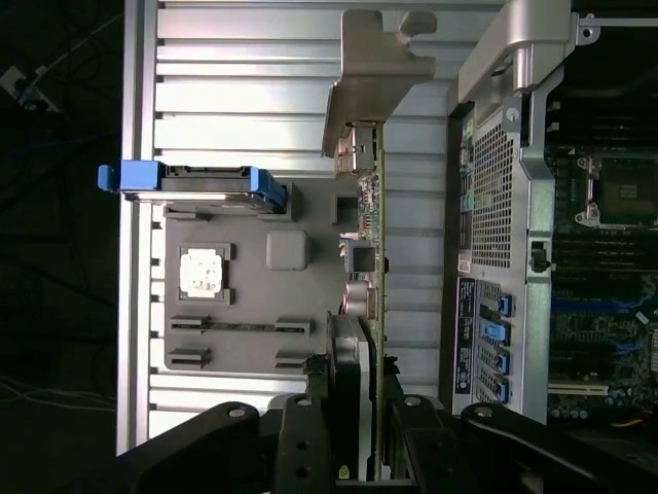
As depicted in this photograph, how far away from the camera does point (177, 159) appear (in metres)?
0.442

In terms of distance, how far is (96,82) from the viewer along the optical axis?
4.242 ft

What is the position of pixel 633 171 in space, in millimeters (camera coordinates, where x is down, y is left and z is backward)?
(-81, -305, -399)

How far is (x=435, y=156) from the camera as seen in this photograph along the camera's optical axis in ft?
1.405

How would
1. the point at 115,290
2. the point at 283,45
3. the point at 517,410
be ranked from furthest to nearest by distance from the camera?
the point at 115,290 > the point at 283,45 > the point at 517,410

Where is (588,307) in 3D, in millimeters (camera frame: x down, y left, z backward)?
(55, -262, -403)

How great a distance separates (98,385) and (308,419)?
1.478 m

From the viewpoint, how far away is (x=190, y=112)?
0.440 m

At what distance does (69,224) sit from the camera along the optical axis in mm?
1295

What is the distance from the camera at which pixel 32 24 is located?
1314 mm

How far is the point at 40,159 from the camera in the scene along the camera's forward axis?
1.301m

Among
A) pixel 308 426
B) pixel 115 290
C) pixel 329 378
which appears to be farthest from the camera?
pixel 115 290

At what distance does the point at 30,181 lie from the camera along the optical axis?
4.278 feet

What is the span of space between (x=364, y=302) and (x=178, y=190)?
18.8cm

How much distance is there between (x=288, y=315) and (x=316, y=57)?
27.8 cm

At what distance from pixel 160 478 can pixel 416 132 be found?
41.0 centimetres

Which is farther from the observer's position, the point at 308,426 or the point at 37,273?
the point at 37,273

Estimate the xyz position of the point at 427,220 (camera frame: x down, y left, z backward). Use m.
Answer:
(-0.033, -0.105, -0.430)

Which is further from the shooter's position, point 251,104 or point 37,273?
point 37,273

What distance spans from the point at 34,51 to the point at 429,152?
1.494 metres

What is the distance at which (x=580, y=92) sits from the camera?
393 mm

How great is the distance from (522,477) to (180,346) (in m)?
0.403

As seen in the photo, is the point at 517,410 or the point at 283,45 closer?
the point at 517,410
